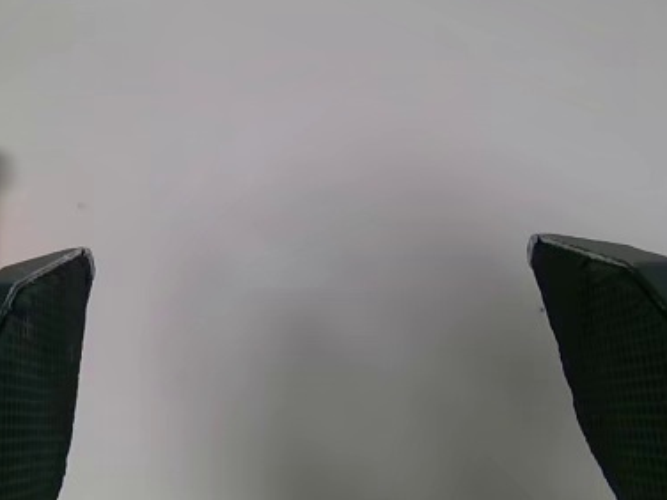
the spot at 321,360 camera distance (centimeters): 17
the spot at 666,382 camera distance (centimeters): 7
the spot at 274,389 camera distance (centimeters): 17
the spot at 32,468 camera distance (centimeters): 7
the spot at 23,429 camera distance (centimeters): 7
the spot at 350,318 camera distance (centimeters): 18
